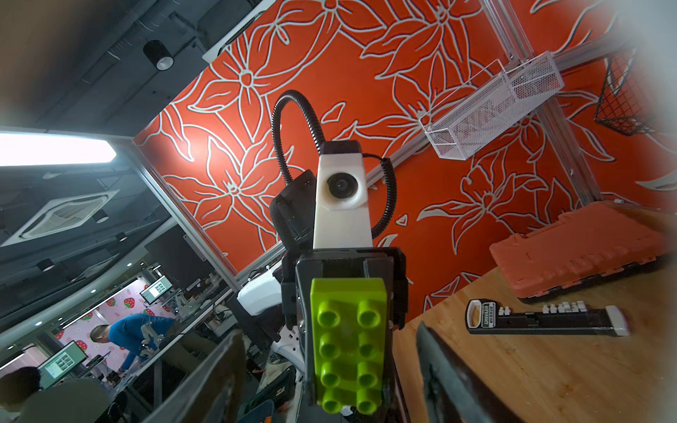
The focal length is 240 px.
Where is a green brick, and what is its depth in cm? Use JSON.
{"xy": [349, 304], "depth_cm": 9.5}
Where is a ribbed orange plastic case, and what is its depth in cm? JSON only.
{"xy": [596, 244], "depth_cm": 51.2}
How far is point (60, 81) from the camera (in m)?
1.717
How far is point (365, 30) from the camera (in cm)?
63.5
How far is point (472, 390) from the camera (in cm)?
6.4
